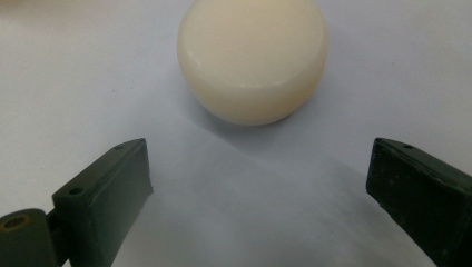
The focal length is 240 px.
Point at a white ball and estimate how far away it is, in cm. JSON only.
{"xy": [253, 41], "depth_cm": 9.5}
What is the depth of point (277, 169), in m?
0.117
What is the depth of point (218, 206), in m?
0.114
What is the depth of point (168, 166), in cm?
12.1
